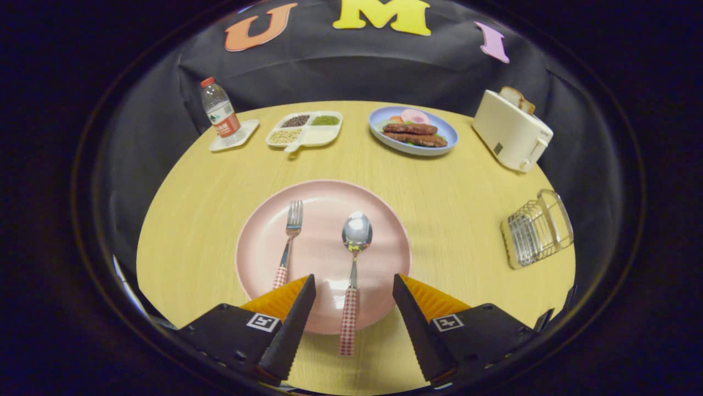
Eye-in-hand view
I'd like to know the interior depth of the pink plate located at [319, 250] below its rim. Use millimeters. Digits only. 22
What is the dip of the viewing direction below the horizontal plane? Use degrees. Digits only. 55
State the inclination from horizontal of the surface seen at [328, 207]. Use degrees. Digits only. 5
